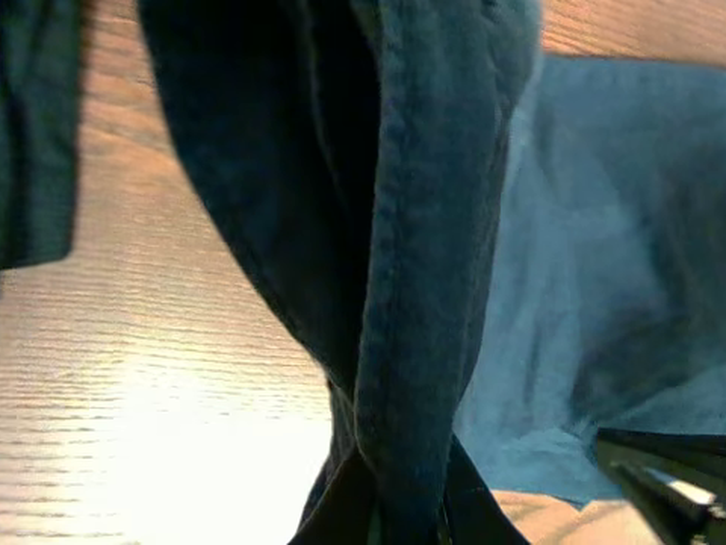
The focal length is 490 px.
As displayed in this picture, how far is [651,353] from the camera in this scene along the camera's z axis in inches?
12.41

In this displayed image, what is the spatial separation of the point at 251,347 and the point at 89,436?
85 millimetres

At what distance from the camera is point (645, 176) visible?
31.3cm

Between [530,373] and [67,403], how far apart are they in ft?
0.81

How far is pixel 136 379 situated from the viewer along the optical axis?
0.824ft

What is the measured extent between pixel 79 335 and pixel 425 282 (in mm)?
222

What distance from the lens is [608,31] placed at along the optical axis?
0.987 ft

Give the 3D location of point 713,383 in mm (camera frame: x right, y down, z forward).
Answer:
(247, 79, 322)

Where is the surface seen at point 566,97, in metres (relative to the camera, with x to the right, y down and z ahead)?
(0.128, -0.109, 0.296)

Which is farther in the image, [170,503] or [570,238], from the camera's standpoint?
[570,238]

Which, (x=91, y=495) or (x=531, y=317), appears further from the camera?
(x=531, y=317)

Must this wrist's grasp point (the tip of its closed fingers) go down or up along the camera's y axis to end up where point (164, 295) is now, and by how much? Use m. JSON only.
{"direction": "up", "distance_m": 0.022}

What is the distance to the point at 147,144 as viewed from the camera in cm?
24.6

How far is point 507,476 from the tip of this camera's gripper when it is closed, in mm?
233

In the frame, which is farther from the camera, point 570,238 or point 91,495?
point 570,238

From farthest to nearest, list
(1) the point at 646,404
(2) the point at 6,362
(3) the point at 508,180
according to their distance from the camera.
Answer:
(1) the point at 646,404 > (3) the point at 508,180 > (2) the point at 6,362

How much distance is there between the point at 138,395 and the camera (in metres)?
0.25

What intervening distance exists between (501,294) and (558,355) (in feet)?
0.19

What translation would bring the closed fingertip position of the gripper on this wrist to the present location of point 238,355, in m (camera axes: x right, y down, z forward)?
(-0.072, 0.009, 0.167)

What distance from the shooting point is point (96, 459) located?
249 mm

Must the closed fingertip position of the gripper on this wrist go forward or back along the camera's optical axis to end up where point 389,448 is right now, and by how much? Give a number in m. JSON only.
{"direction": "back", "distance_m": 0.021}

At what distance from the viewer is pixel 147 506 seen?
0.839ft

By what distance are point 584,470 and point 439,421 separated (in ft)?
0.91

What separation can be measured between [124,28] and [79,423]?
0.19 meters

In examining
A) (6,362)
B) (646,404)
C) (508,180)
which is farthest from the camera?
(646,404)

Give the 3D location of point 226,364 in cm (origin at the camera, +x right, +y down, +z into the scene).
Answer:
(-7.0, 4.7, 26.0)

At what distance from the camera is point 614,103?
304mm
